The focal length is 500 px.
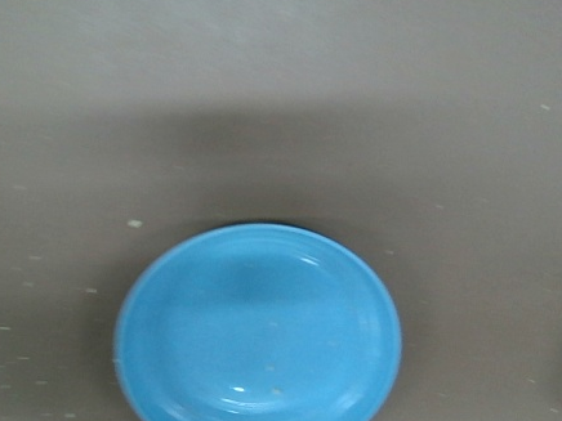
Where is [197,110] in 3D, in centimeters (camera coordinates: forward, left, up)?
(32.1, 5.3, 6.3)

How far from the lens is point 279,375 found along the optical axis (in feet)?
1.23

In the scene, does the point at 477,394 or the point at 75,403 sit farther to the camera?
the point at 477,394

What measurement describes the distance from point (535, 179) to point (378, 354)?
0.16 meters

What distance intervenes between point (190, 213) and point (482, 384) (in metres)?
0.27

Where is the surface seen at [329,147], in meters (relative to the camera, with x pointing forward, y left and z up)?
(0.336, -0.031, 0.041)

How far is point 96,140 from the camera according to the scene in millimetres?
319

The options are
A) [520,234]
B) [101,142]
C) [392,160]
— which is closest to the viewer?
[101,142]

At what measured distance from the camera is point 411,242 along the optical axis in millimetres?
361

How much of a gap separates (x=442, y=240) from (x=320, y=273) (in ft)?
0.30

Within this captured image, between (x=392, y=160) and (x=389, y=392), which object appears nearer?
(x=392, y=160)

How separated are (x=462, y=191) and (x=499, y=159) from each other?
3.1cm

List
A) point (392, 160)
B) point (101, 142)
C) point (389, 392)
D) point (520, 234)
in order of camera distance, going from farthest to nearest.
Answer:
point (389, 392) → point (520, 234) → point (392, 160) → point (101, 142)

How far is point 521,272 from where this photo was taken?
0.38 metres

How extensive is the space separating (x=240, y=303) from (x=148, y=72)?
166mm

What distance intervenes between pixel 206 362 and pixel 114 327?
74mm

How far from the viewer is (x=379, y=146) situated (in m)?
0.34

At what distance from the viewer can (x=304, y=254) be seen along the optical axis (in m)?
0.34

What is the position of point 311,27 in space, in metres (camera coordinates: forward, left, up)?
(0.315, -0.018, 0.110)

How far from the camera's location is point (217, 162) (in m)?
0.33

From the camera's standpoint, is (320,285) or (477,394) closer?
(320,285)

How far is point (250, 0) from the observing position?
307 millimetres

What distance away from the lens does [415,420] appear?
404mm
